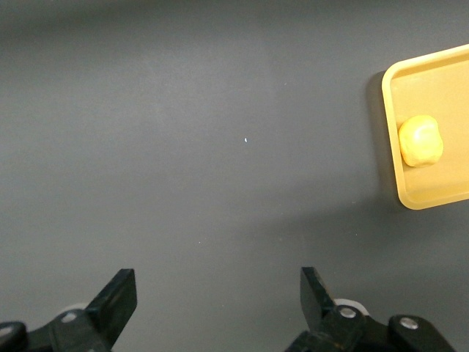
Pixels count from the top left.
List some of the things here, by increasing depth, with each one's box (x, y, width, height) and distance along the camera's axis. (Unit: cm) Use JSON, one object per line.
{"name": "yellow toy pepper", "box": [399, 115, 44, 52], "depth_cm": 46.5}
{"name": "yellow plastic tray", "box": [382, 45, 87, 165], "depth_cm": 49.8}

